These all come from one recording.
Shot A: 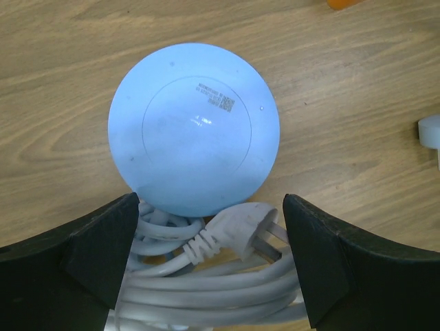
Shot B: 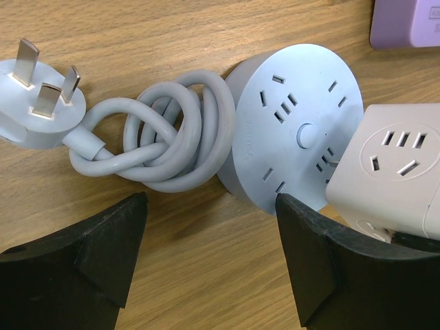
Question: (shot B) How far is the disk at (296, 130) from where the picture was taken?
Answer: It's about 5.9 inches away.

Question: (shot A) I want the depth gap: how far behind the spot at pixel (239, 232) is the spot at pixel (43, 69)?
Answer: About 1.5 inches.

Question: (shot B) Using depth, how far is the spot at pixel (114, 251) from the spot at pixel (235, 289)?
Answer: Approximately 4.6 inches.

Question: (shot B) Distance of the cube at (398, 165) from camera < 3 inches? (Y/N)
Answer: N

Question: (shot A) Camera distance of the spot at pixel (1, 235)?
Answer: Around 7.6 inches.

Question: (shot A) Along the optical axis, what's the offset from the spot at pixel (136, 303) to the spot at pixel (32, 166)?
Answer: The gap is 2.1 inches.

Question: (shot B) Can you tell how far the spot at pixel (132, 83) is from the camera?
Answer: It's roughly 5.7 inches from the lens.

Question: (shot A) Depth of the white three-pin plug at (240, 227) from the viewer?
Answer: It's about 5.6 inches away.

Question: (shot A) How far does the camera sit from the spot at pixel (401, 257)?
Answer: Approximately 2.4 inches.

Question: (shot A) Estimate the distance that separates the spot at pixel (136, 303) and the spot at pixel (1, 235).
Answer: I'd say 5.2 inches.

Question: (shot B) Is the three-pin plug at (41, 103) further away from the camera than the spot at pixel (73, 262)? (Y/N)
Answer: Y

